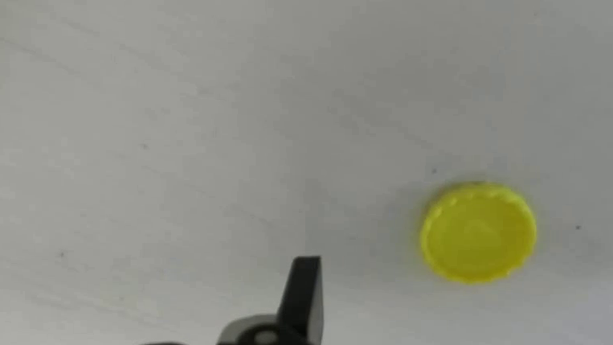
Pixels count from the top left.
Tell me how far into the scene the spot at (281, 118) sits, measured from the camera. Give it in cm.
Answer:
14.7
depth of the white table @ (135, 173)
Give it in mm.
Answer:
159
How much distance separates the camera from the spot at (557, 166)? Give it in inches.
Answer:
5.8
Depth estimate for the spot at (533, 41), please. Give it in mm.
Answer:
131
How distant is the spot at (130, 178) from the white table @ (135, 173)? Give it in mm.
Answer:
2
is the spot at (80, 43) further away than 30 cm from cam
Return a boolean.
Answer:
false
